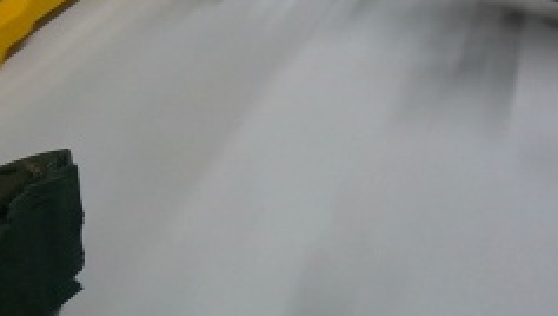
Guess how far the surface at x=354, y=199 is from the lens. Answer: The depth at the surface at x=354, y=199 is 25.2 cm.
How far back from the lens is the surface at x=38, y=17? Answer: In this image, the depth of the surface at x=38, y=17 is roughly 28.9 cm.
Depth order question: does the surface at x=10, y=137 come after the surface at x=295, y=114 going away from the camera? Answer: No.
Give me the depth of the surface at x=215, y=253. Answer: The distance from the camera to the surface at x=215, y=253 is 22.0 cm.
need distance the surface at x=526, y=43 to the surface at x=48, y=142 Answer: The segment joining the surface at x=526, y=43 and the surface at x=48, y=142 has a length of 32.7 cm.
